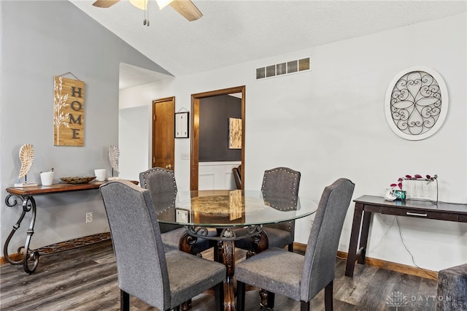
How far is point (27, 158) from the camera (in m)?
3.045
